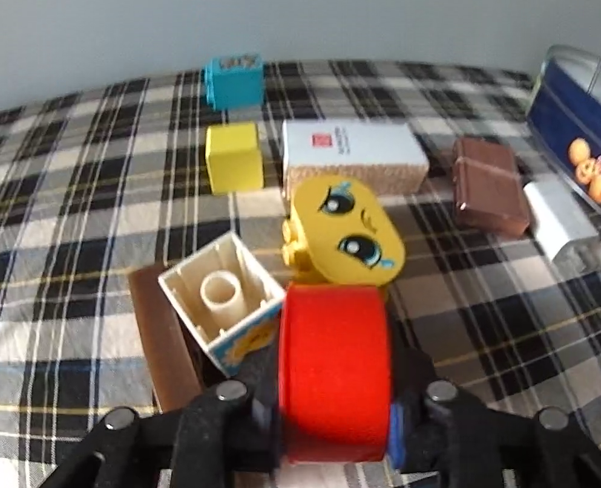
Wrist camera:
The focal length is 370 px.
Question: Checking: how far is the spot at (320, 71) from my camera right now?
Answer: Measured from the camera, the spot at (320, 71) is 12 in away.

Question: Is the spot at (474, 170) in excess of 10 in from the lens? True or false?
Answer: False.

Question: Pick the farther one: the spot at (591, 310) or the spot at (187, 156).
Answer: Out of the spot at (591, 310) and the spot at (187, 156), the one further from the camera is the spot at (187, 156).

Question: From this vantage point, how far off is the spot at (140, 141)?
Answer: In this image, the depth of the spot at (140, 141) is roughly 9 in.

